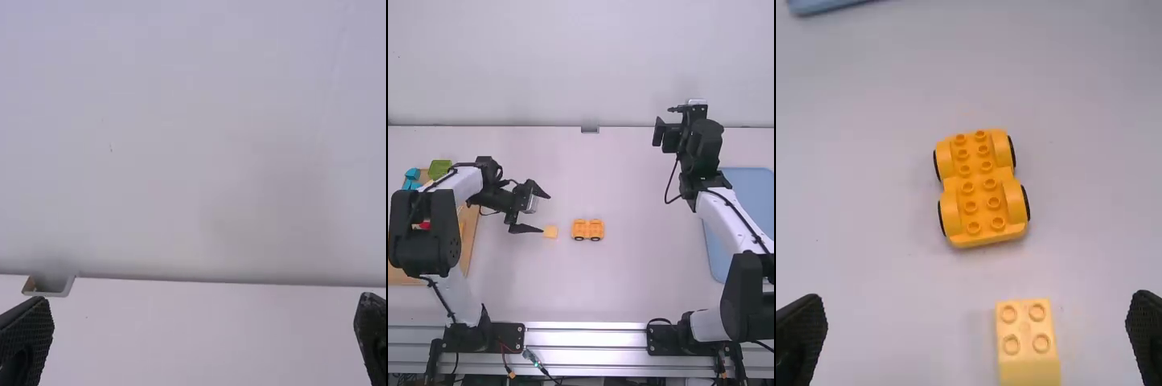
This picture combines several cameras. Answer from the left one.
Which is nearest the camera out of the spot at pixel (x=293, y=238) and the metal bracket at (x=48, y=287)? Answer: The spot at pixel (x=293, y=238)
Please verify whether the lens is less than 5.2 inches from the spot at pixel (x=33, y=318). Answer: Yes
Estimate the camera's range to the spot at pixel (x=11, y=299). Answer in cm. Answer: 42.0 centimetres
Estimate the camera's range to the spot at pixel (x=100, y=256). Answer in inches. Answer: 17.3 inches
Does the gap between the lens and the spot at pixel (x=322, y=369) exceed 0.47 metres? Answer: No
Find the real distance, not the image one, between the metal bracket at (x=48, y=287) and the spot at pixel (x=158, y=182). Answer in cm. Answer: 26.3 centimetres
